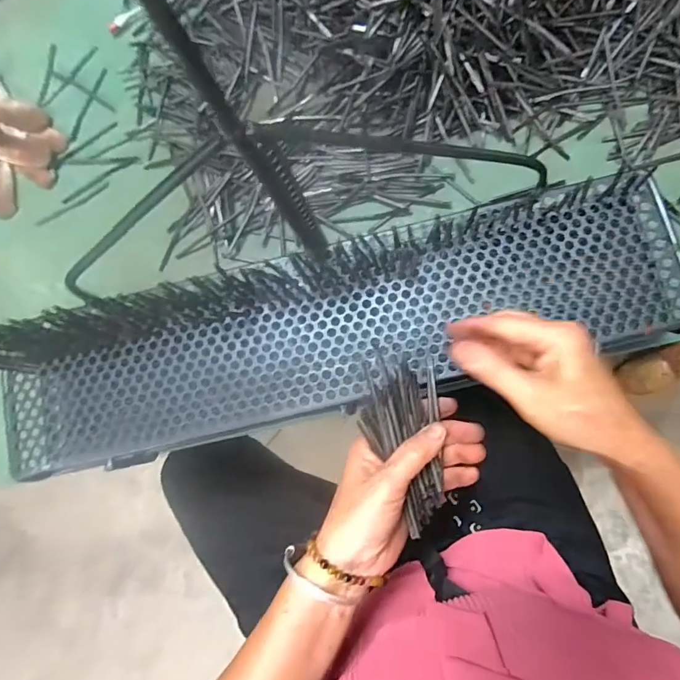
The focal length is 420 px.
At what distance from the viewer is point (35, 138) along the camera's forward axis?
0.55 m

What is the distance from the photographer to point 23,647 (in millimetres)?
1172

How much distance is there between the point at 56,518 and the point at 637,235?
53.77 inches

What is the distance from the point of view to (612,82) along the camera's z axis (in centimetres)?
41.9

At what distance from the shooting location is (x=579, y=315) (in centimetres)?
33.1

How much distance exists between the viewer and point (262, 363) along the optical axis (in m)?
0.38

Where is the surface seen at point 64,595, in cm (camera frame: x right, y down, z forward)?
(-67.8, 64.2, 113.8)

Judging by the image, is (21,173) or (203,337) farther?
(21,173)

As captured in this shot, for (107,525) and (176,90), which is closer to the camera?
(176,90)

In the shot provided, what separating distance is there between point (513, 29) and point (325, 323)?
0.36 meters

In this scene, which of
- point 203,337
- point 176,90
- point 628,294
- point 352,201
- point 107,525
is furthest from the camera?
point 107,525

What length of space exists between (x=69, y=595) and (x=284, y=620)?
45.65 inches

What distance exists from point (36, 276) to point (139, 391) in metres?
0.25

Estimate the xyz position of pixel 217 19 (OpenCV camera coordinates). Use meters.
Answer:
(-0.138, -0.374, 0.521)

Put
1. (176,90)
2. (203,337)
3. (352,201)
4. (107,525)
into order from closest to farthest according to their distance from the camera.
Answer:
1. (203,337)
2. (352,201)
3. (176,90)
4. (107,525)

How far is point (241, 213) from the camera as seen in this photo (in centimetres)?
48.9

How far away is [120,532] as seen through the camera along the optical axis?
1.15 meters

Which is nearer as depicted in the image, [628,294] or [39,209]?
[628,294]

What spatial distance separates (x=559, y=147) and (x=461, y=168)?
0.11 metres

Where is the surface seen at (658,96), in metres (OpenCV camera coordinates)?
(0.338, -0.258, 0.416)

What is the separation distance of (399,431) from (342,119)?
36.4 cm

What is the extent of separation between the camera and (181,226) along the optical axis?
1.641ft

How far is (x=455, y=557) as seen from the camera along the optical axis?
38.7 centimetres
